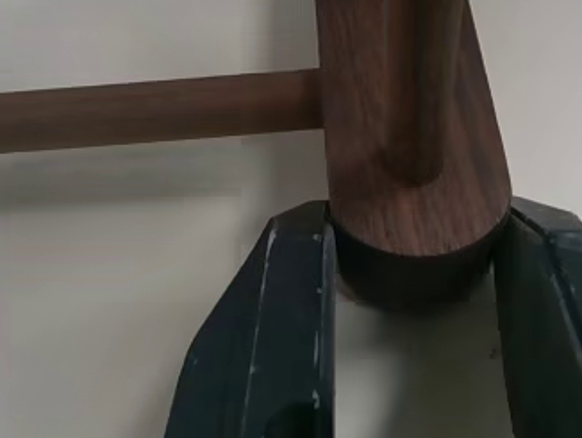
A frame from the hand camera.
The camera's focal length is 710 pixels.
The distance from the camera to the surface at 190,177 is 12.2 centimeters.
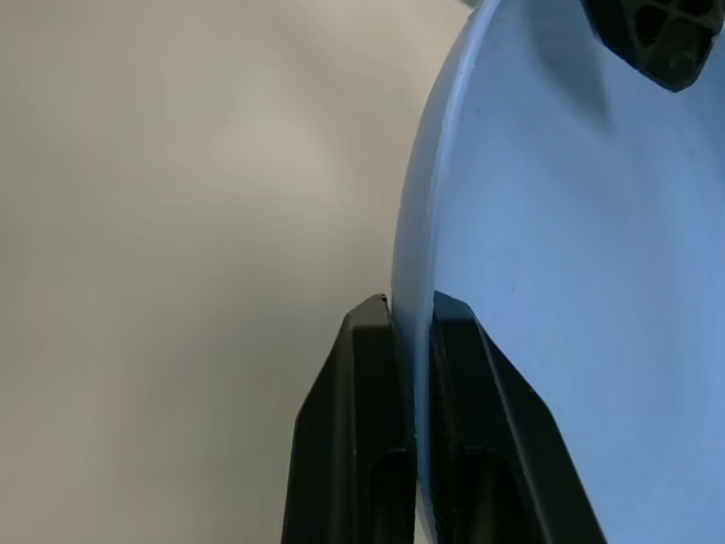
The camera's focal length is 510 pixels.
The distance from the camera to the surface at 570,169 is 14.1 centimeters.
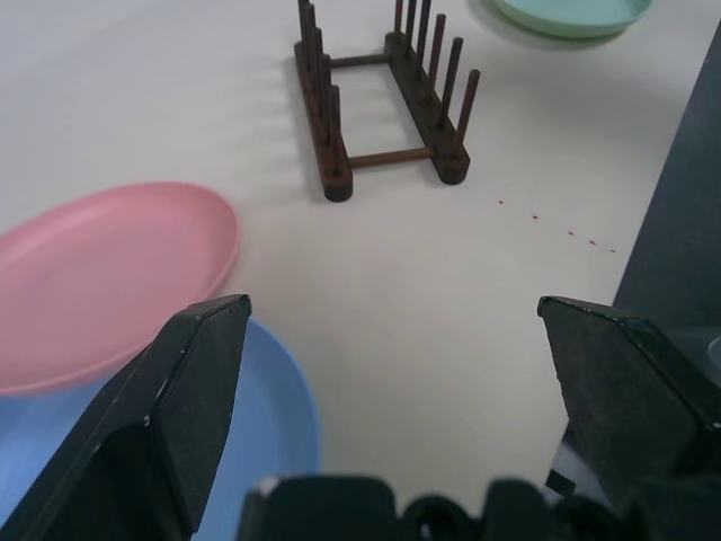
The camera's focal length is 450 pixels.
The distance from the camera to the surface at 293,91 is 39.8 centimeters.
